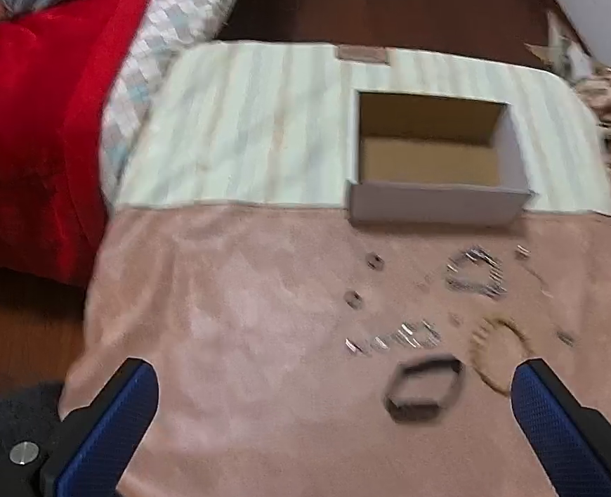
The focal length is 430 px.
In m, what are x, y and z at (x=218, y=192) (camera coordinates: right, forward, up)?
(-0.094, 0.456, 0.059)

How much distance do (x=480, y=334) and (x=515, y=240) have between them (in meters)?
0.11

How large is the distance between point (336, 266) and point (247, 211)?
0.356ft

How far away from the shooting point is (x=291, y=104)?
1.668ft

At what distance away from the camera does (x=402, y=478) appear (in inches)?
12.94

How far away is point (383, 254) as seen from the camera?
1.382 feet

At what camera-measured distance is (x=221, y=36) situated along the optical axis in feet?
4.12

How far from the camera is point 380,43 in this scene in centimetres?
122.6

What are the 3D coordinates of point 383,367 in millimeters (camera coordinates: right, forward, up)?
(69, 373, -107)

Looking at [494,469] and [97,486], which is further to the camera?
[494,469]

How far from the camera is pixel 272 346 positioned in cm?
38.5

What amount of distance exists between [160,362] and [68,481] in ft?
1.09

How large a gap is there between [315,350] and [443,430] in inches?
5.40

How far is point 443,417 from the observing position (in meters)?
0.35

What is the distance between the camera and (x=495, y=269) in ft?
1.34

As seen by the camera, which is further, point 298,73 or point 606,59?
point 606,59

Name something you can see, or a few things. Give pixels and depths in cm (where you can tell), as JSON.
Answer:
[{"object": "small silver bracelet", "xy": [392, 339]}, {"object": "chunky silver chain", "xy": [473, 275]}, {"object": "black band", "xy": [424, 391]}, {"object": "empty open cardboard box", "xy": [438, 159], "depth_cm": 46.7}, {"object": "wooden bead bracelet", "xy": [498, 356]}]

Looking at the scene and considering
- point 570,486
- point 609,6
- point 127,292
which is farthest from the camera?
point 609,6
